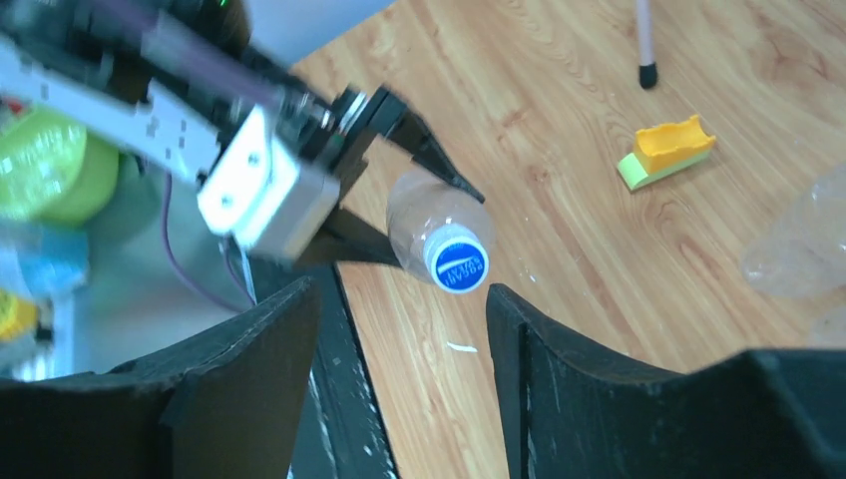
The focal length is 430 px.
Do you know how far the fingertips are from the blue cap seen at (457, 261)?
approx. 0.067 metres
